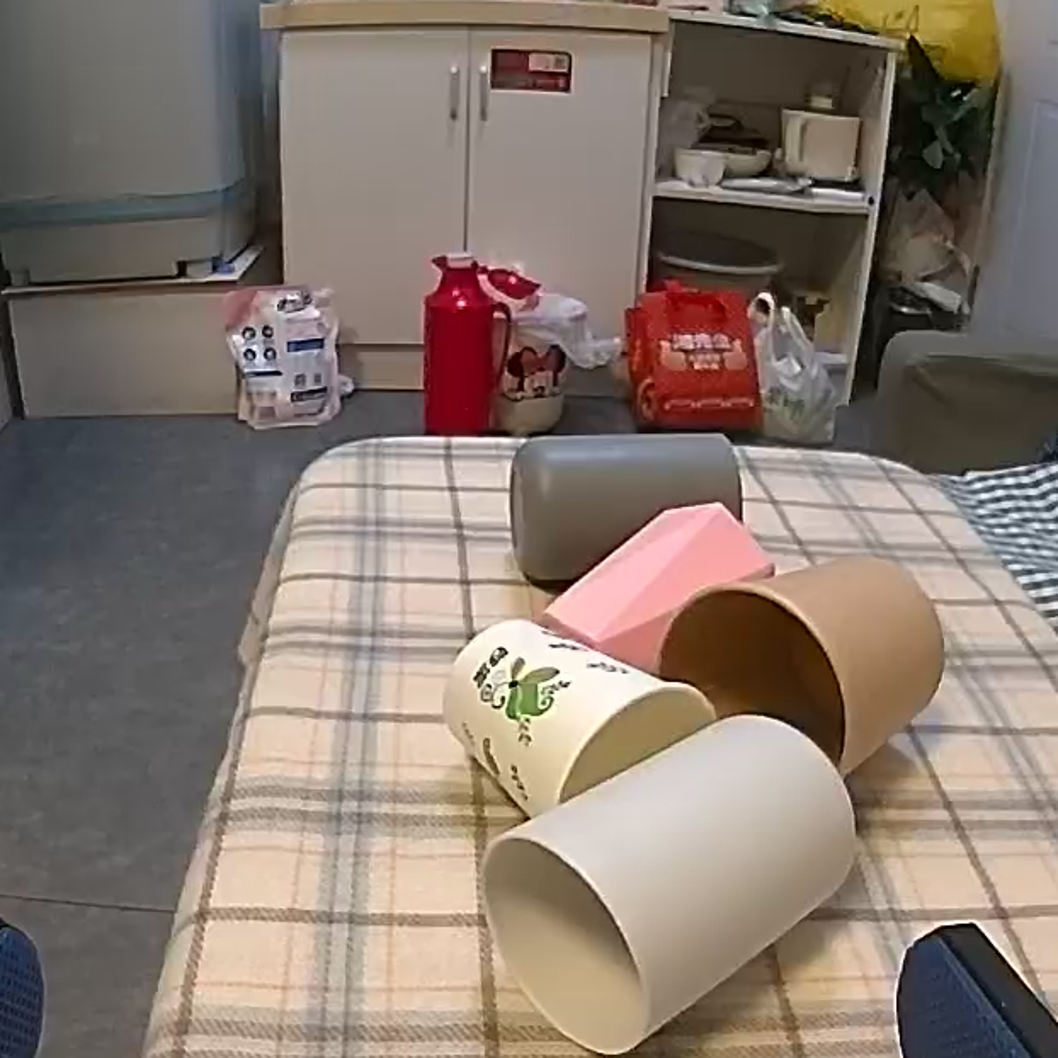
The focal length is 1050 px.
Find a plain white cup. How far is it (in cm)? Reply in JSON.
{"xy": [642, 892], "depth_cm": 26.4}
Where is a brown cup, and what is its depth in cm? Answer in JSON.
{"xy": [830, 645], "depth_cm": 33.3}
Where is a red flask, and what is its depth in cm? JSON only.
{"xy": [463, 315], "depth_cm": 168.4}
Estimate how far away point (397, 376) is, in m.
2.093
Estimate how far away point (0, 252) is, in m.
1.904
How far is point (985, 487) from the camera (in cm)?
105.0
